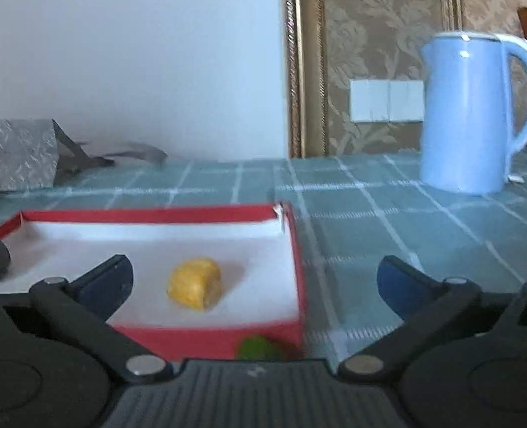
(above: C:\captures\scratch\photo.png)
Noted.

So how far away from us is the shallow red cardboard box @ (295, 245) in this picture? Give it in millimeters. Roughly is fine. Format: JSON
{"answer_mm": 308}
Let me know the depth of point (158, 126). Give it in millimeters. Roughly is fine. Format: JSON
{"answer_mm": 835}
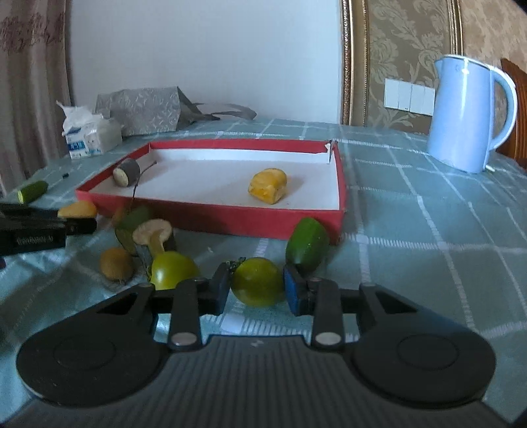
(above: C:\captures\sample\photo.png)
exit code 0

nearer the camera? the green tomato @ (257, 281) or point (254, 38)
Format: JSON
{"answer": "green tomato @ (257, 281)"}
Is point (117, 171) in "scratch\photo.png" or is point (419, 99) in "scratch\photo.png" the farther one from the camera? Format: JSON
{"answer": "point (419, 99) in \"scratch\\photo.png\""}
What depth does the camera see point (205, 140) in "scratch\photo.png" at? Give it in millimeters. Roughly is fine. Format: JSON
{"answer_mm": 852}
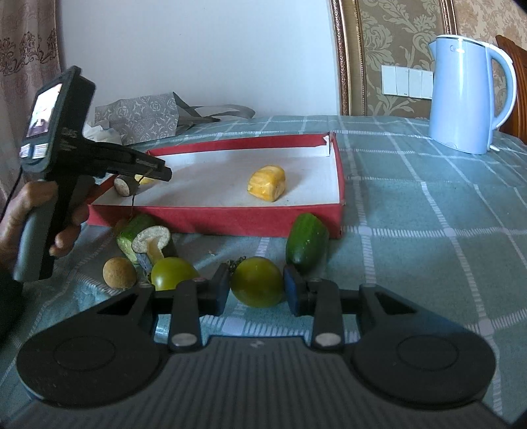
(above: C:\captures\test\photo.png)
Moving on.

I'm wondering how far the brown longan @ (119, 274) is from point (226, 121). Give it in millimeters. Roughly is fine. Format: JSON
{"answer_mm": 575}
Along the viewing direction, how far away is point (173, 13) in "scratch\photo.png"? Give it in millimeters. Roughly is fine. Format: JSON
{"answer_mm": 742}
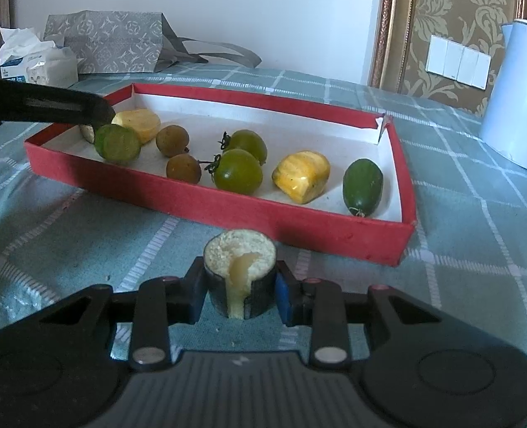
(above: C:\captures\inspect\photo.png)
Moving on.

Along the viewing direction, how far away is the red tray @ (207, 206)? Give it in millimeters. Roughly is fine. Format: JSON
{"answer_mm": 193}
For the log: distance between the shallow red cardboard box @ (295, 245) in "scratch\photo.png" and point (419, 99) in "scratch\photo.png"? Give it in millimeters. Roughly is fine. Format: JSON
{"answer_mm": 608}
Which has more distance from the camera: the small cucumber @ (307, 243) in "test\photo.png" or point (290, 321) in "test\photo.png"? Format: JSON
{"answer": "small cucumber @ (307, 243) in \"test\\photo.png\""}
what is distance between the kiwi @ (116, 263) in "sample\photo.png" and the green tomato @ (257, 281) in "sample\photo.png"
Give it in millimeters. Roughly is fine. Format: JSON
{"answer_mm": 120}
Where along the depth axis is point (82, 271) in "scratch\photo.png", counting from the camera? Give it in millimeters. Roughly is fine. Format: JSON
{"answer_mm": 325}
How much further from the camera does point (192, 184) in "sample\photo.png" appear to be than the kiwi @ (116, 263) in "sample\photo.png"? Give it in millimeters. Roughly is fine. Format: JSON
{"answer_mm": 150}
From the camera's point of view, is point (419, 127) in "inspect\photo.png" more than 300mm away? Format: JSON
{"answer": true}
